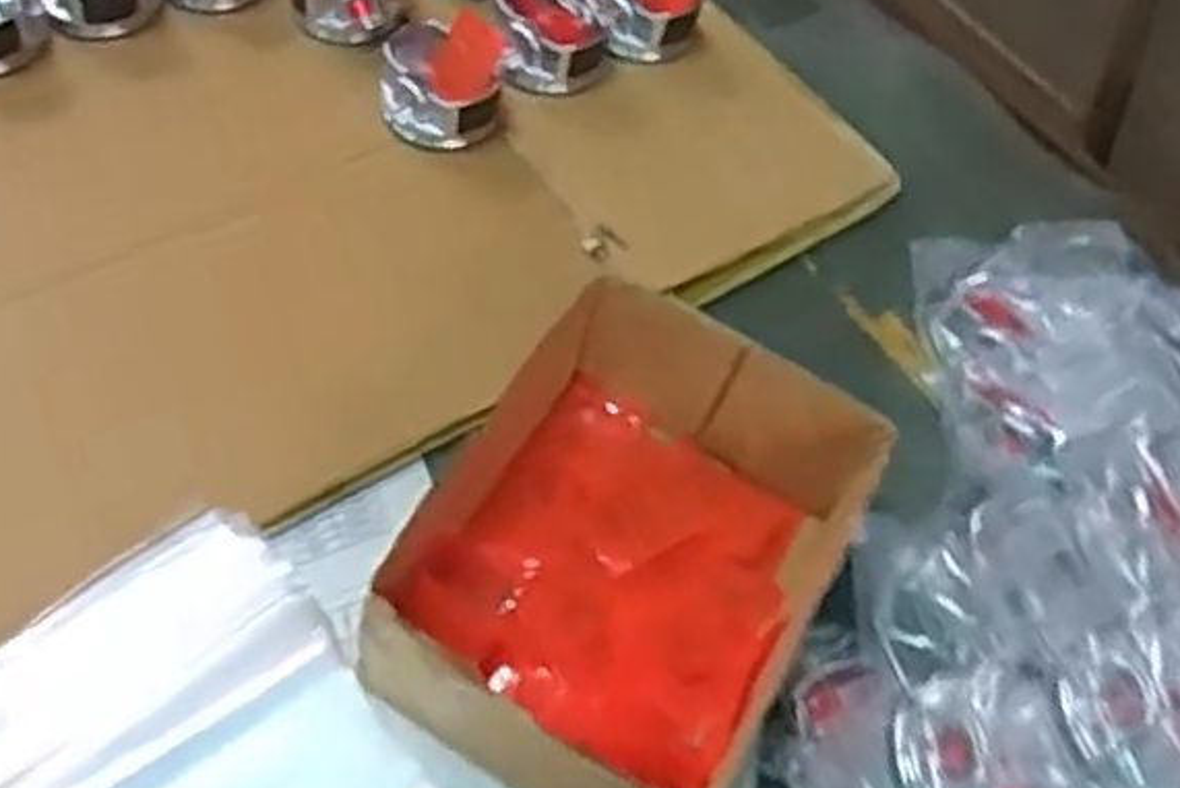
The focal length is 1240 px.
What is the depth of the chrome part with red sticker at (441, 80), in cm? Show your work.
Opposite edges: (460, 10), (459, 150)
True size ≈ 8.2 cm
Size in the image = √((460 − 459)² + (150 − 10)²) = 140 px
Depth = focal length × true size / size in the image = 1240 × 8.2 / 140 = 72.6 cm
